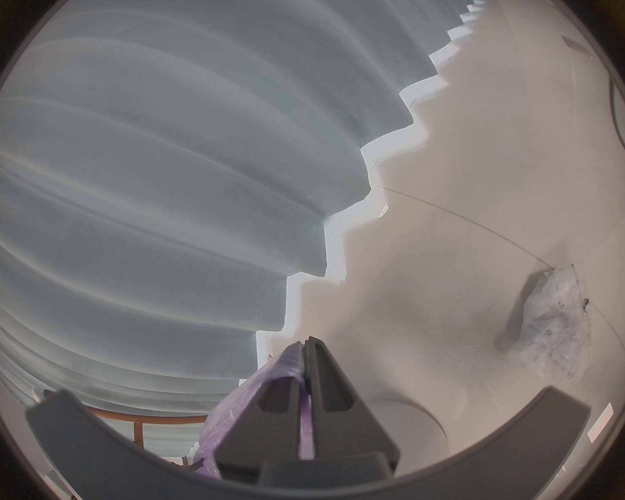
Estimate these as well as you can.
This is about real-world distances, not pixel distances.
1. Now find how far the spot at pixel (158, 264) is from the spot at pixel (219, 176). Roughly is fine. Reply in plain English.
The spot at pixel (219, 176) and the spot at pixel (158, 264) sit about 0.21 m from each other.
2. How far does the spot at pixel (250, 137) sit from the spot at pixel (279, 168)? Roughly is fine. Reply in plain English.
The real-world distance between the spot at pixel (279, 168) and the spot at pixel (250, 137) is approximately 0.07 m.
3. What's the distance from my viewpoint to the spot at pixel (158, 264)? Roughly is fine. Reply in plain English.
Measured from the camera, the spot at pixel (158, 264) is 0.27 m away.
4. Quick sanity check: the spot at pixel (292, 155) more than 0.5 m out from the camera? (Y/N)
N
